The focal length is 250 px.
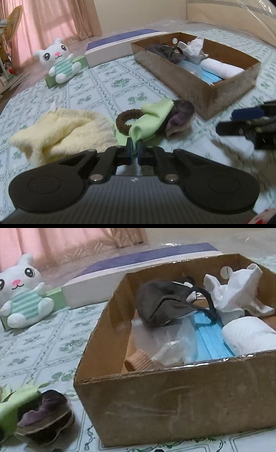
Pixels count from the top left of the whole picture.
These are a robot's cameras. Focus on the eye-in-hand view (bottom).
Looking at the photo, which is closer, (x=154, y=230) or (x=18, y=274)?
(x=18, y=274)

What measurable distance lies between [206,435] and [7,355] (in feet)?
1.26

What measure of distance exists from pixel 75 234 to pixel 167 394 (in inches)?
82.97

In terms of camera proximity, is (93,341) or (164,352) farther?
(164,352)

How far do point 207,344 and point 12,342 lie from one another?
15.26 inches

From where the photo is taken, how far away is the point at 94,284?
538 millimetres

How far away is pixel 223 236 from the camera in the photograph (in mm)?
1267

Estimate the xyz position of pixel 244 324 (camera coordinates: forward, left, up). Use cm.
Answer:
(25.7, -11.5, 2.1)

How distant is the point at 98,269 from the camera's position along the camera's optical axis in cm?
60.1

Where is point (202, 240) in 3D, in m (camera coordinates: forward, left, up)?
(1.197, -0.331, 0.516)

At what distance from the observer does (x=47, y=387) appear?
0.28 metres

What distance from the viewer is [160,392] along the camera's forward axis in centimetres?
15.7

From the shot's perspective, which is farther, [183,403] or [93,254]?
[93,254]

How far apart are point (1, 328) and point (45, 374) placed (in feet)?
1.26

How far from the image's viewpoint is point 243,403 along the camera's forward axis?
0.507ft

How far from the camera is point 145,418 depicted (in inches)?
6.60

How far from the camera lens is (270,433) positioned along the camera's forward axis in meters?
0.16
